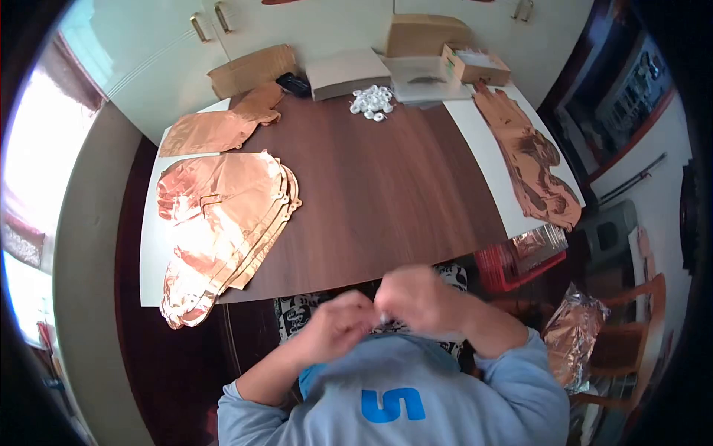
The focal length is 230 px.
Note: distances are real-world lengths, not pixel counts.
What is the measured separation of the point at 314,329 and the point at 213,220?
30.8 centimetres

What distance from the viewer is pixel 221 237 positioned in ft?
1.273

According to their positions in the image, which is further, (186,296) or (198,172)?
(198,172)

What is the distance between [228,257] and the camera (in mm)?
373

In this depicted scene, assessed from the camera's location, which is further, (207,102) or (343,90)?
(207,102)

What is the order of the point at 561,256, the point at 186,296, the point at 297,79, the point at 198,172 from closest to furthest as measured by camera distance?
1. the point at 186,296
2. the point at 198,172
3. the point at 297,79
4. the point at 561,256

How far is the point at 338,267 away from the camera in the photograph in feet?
1.194

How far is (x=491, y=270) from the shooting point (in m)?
0.656

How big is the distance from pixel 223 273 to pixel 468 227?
45.2 cm

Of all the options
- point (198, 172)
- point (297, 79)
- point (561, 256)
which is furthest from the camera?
point (561, 256)

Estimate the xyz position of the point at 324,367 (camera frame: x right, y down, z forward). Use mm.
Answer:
(-54, 306, 385)

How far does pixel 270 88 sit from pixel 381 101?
0.998 ft

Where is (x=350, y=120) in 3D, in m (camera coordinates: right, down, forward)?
(-0.002, -0.211, 0.475)

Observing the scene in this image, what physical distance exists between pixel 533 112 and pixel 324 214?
67.2cm

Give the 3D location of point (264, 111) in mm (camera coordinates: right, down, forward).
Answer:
(-218, -262, 502)

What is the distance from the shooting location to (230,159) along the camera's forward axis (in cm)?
45.3

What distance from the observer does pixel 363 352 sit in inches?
16.10

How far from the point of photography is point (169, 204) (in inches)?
16.87

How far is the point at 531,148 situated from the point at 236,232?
0.701m

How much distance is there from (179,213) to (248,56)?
1.431 ft

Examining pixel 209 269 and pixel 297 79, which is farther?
pixel 297 79

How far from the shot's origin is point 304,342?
0.798 ft

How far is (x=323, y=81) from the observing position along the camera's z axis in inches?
19.55
